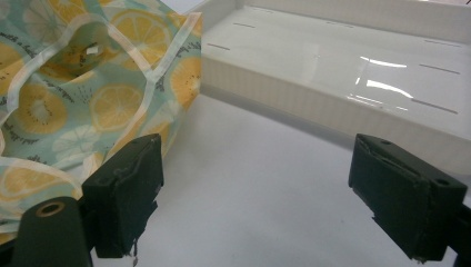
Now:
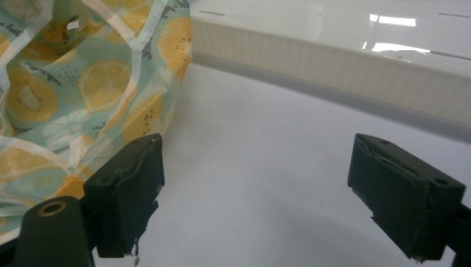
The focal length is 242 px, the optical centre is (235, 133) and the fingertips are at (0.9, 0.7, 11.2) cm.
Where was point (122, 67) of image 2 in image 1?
[132, 91]
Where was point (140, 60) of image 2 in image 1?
[153, 90]
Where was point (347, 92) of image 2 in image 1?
[336, 131]
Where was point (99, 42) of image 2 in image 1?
[114, 67]
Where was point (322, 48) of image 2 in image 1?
[316, 93]
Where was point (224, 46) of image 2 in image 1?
[229, 80]
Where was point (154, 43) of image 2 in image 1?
[167, 78]
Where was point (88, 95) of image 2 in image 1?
[97, 113]
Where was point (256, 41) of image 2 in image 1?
[257, 80]
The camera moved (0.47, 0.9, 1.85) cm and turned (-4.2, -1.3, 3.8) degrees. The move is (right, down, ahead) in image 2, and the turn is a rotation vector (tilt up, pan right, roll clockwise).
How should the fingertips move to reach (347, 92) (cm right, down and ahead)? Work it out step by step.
Match in image 1: (336, 131)
Lens distortion: small
Without the rotation = (336, 131) rotated by (4.2, 1.3, -3.8) degrees = (342, 106)
Parallax in y = 106 − 92 = 14 px
Pixels from centre = 106 − 133 = -27 px
Depth = (focal length × move down − pixels from centre × move ahead) ÷ parallax = (242 × 0.9 − (-27) × 1.85) ÷ 14 = (217.8 − (-49.95)) ÷ 14 = 267.75 ÷ 14 = 19.1 cm
Right of the camera = (x − centre x) × depth ÷ focal length = (347 − 235) × 19.1 ÷ 242 = 8.8 cm
Down from the camera = (y − centre y) × depth ÷ focal length = (92 − 133) × 19.1 ÷ 242 = -3.2 cm
From the fingertips = (right, down, depth) − fingertips = (8.8, -3.2, 19.1) − (0.9, 0.7, 11.2) = (7.9, -3.9, 7.9) cm
Would closing now pinch that exact spot? no
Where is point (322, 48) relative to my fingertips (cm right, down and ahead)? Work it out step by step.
Match in image 1: (316, 93)
Lens distortion: small
Without the rotation = (316, 93) rotated by (4.2, 1.3, -3.8) degrees = (320, 69)
Parallax in y = 69 − 48 = 21 px
Pixels from centre = 69 − 133 = -64 px
Depth = (focal length × move down − pixels from centre × move ahead) ÷ parallax = (242 × 0.9 − (-64) × 1.85) ÷ 21 = (217.8 − (-118.4)) ÷ 21 = 336.2 ÷ 21 = 16.0 cm
Right of the camera = (x − centre x) × depth ÷ focal length = (322 − 235) × 16.0 ÷ 242 = 5.8 cm
Down from the camera = (y − centre y) × depth ÷ focal length = (48 − 133) × 16.0 ÷ 242 = -5.6 cm
From the fingertips = (right, down, depth) − fingertips = (5.8, -5.6, 16.0) − (0.9, 0.7, 11.2) = (4.9, -6.3, 4.8) cm
Would closing now pinch that exact spot? no
